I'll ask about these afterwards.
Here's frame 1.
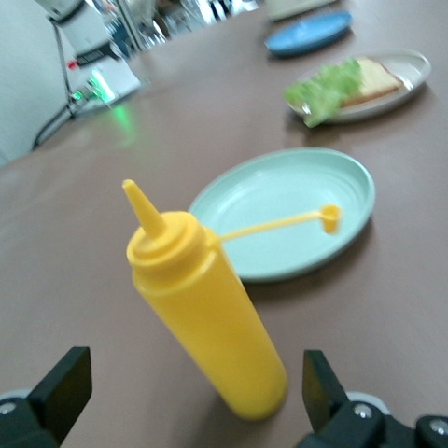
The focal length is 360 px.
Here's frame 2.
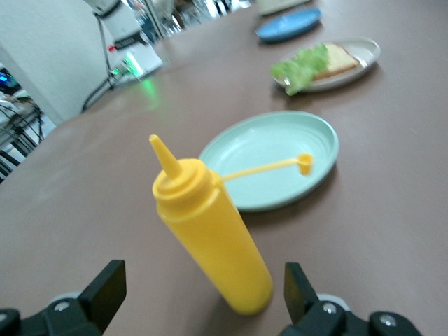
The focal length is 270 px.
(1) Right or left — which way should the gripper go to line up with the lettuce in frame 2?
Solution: right
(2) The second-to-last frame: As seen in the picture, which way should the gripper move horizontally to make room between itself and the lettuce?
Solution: left
